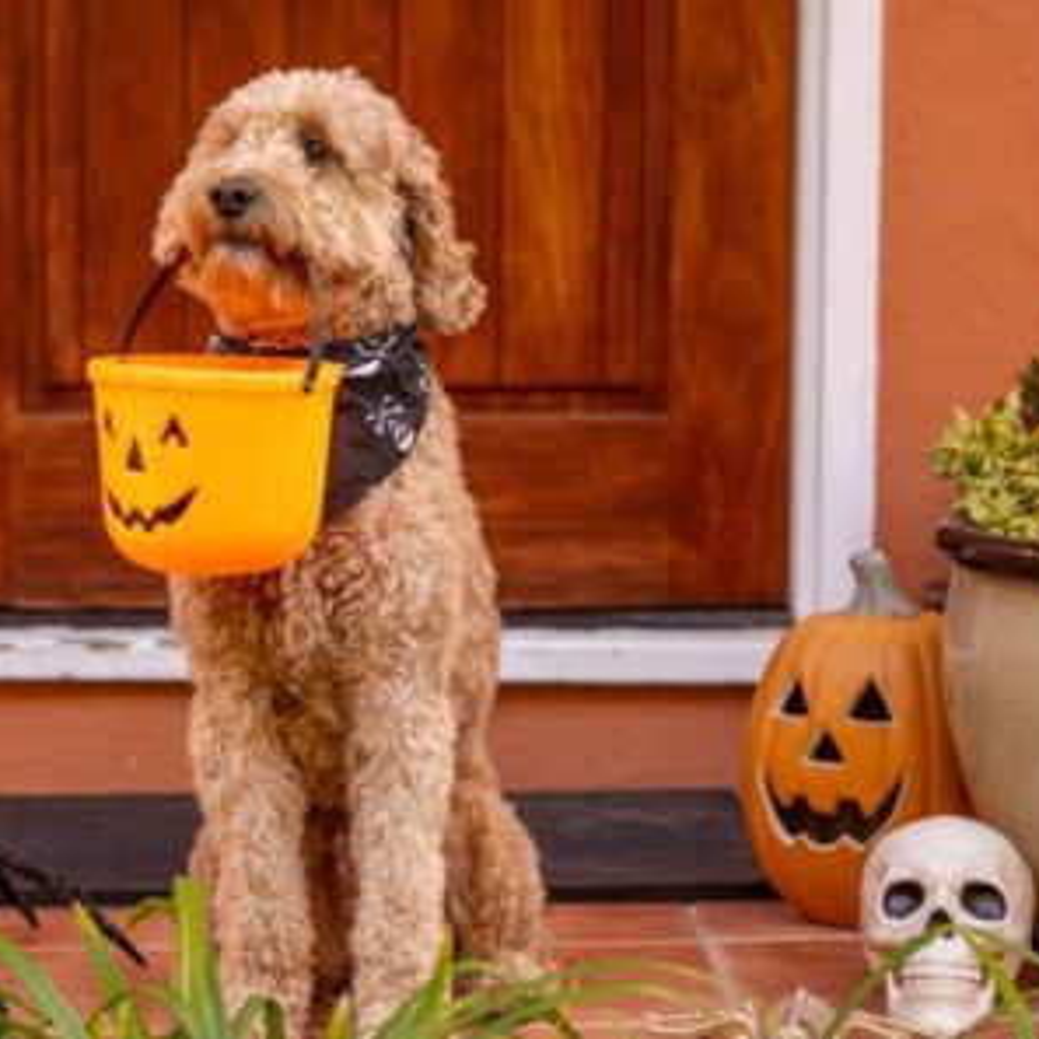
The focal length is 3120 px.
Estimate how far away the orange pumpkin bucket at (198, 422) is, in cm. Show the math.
Edge pixels: (306, 262), (306, 553)
Physical size ≈ 34.5 cm
Size in the image = 553 − 262 = 291 px
Distance = focal length × physical size ÷ size in the image = 3120 × 34.5 ÷ 291 = 369.9 cm
